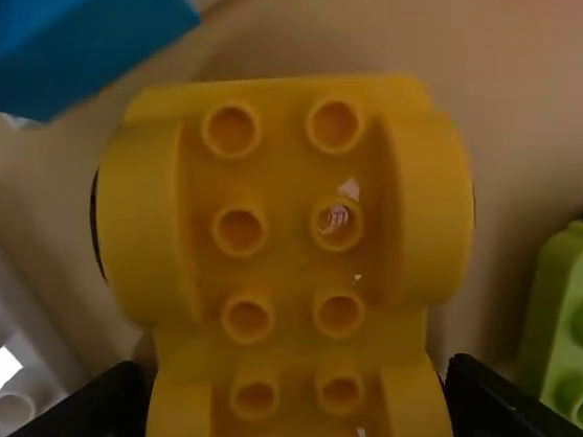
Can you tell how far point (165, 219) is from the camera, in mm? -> Depth: 58 mm.
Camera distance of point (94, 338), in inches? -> Estimated at 3.7 in.
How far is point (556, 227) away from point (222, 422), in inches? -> roughly 3.4 in
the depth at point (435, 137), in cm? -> It's roughly 6.1 cm from the lens.
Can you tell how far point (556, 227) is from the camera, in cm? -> Maybe 9.7 cm.
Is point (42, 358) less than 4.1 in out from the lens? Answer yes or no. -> yes
